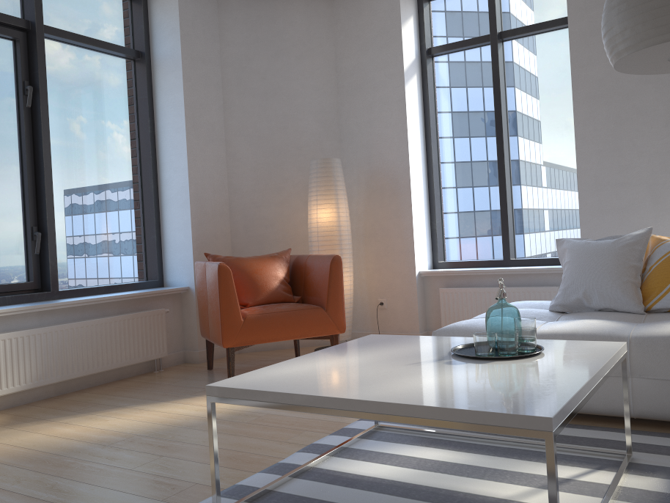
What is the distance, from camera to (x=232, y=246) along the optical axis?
17.9ft

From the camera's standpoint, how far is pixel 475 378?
196 cm

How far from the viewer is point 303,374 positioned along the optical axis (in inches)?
85.8

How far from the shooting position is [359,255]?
220 inches

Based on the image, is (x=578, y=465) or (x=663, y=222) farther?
(x=663, y=222)

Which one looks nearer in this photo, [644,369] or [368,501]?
[368,501]

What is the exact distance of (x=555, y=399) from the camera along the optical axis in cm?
166

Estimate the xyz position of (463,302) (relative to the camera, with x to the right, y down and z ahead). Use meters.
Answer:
(1.02, 0.40, 5.15)

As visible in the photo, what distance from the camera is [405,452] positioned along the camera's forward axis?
2642mm

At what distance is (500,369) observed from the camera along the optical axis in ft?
6.77

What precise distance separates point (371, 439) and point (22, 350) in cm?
230

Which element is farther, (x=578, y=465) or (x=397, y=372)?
(x=578, y=465)

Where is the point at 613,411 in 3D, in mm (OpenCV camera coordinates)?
(1205, 693, 2827)

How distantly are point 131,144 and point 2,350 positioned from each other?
2.02 meters

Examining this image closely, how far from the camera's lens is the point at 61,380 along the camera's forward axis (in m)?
4.11

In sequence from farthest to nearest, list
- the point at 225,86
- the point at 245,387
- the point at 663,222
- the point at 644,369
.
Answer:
the point at 225,86, the point at 663,222, the point at 644,369, the point at 245,387

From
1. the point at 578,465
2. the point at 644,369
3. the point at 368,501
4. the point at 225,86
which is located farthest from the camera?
the point at 225,86

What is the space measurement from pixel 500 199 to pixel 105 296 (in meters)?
3.11

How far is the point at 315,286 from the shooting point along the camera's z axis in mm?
4515

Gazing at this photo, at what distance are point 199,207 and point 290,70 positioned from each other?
1446 mm

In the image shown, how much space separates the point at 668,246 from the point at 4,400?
3842mm

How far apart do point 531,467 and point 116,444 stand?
73.0 inches

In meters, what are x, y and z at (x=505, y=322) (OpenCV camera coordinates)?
(0.62, 0.26, 2.38)
